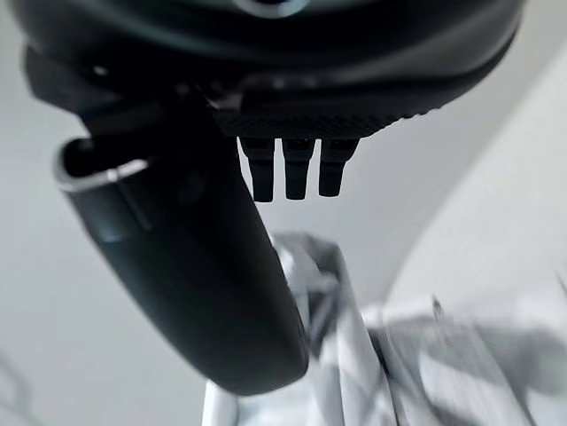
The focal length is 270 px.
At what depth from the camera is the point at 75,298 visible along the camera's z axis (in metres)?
0.512

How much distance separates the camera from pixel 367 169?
0.478 meters

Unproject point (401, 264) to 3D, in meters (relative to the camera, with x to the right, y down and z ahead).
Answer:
(0.201, 0.070, 0.455)

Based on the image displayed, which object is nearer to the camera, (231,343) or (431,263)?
(231,343)

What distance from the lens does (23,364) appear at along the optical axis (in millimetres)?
535

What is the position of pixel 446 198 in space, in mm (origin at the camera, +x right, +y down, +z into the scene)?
(271, -41, 447)

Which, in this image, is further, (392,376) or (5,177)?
(5,177)

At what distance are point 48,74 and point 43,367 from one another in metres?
0.731

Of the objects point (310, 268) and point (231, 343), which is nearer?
point (231, 343)

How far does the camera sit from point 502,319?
0.567 feet

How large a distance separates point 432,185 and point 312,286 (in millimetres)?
407

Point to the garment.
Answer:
[347, 356]

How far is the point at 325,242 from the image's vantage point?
16.3cm

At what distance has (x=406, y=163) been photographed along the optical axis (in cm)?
46.5

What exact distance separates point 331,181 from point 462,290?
1.090 ft

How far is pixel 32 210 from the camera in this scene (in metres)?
0.502

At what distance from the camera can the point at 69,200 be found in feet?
0.147

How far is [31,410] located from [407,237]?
0.821m
